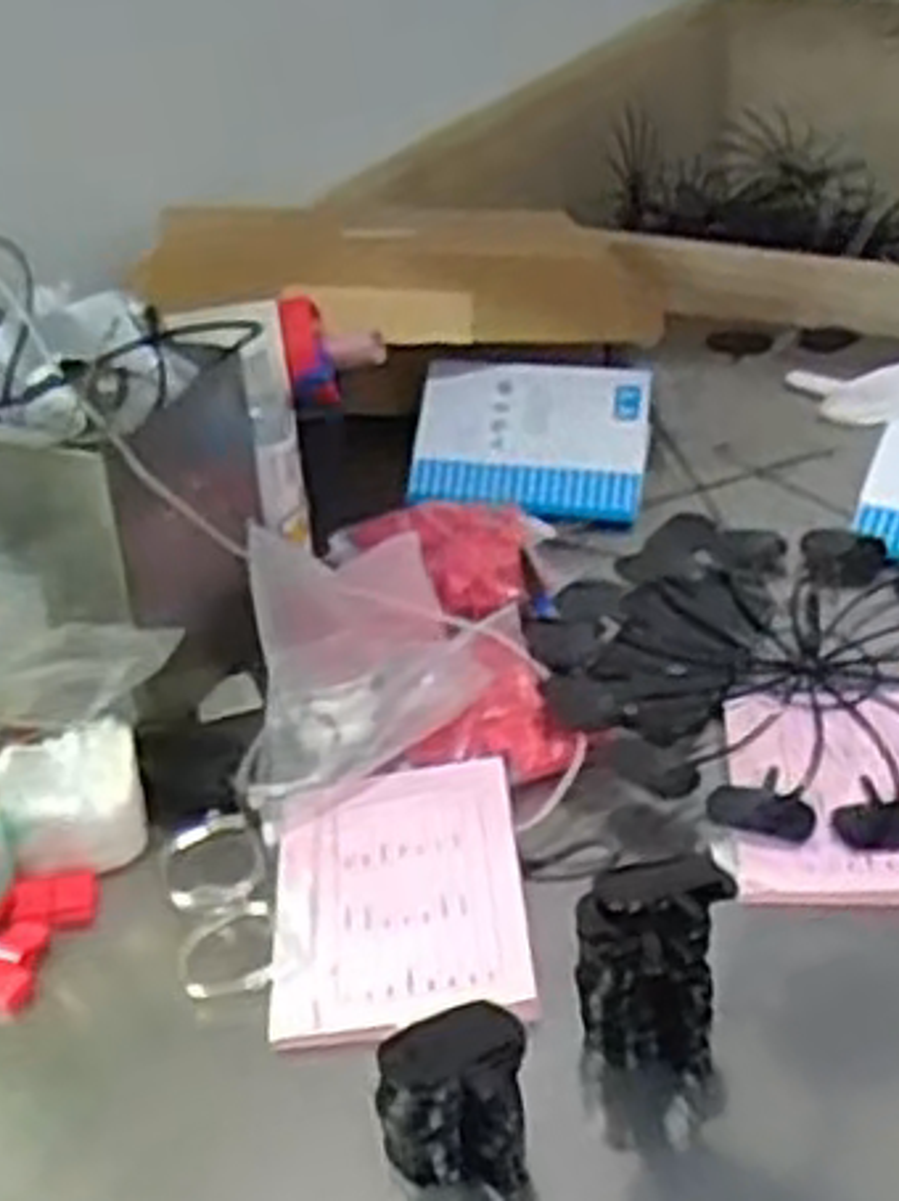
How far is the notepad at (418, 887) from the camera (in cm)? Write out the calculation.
Edges: (401, 770), (401, 1029)
Physical span ≈ 13.3 cm
Apparent span = 1029 - 770 = 259 px
Focal length ≈ 1570 px
Depth = focal length × physical span / apparent span = 1570 × 13.3 / 259 = 80.6 cm
